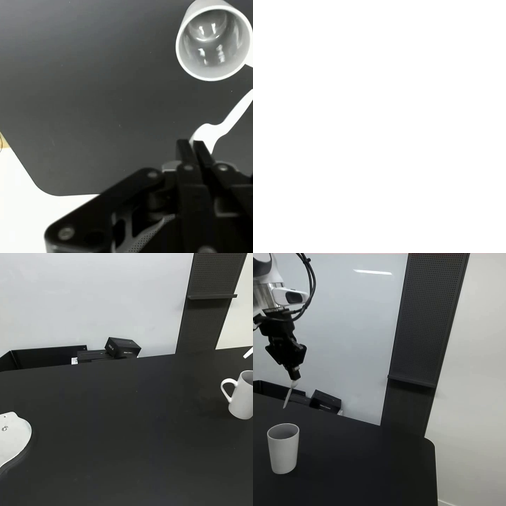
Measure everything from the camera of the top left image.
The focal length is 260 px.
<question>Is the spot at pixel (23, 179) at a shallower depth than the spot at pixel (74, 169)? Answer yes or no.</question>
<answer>no</answer>
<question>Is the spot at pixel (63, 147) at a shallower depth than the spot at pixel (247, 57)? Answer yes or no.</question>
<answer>no</answer>
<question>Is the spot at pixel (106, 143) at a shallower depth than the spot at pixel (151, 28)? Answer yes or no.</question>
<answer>no</answer>
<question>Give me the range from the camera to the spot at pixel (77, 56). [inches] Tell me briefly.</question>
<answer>I'd estimate 18.4 inches.</answer>
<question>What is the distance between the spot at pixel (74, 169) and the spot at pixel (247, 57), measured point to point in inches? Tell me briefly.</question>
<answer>Estimated: 18.9 inches.</answer>
